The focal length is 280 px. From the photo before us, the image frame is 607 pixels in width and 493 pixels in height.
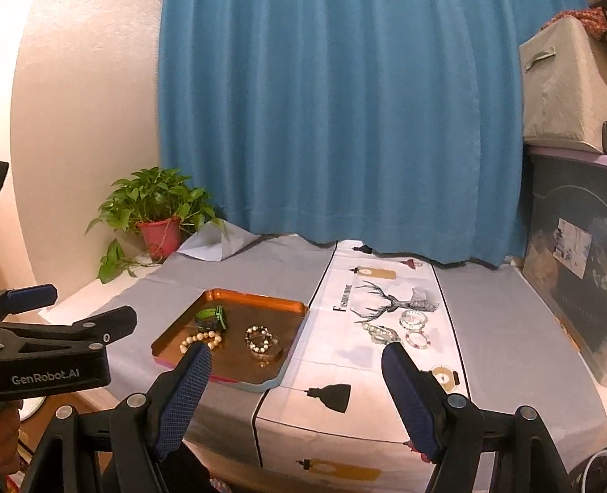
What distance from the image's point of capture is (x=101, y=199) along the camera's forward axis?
0.705m

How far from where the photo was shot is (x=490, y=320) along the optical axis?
518 mm

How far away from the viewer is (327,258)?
0.854 metres

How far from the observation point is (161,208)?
2.568ft

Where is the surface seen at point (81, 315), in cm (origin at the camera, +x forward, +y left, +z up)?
(52.4, 57.7, -16.5)

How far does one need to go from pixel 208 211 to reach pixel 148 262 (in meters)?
0.286

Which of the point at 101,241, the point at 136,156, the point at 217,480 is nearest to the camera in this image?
the point at 217,480

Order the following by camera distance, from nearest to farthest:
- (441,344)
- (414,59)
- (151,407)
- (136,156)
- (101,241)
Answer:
(151,407), (441,344), (414,59), (101,241), (136,156)

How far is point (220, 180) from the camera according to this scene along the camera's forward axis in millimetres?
924

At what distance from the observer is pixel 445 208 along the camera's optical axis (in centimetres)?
72.6

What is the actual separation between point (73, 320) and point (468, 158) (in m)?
1.150

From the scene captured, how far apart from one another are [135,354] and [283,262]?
1.663ft

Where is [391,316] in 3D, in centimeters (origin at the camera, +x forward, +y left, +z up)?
(55.8, -19.2, -14.9)

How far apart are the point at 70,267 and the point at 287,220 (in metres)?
0.756

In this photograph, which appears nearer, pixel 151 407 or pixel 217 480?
pixel 151 407

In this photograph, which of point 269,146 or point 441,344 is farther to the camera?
point 269,146

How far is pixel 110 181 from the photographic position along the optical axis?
0.733 meters

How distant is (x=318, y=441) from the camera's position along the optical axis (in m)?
0.300

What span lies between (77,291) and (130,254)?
26.3 centimetres

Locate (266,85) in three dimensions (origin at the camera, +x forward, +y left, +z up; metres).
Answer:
(0.767, 0.112, 0.520)

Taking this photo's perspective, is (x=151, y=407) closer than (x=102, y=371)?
Yes

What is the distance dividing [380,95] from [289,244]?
1.907ft

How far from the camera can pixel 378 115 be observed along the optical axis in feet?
2.371
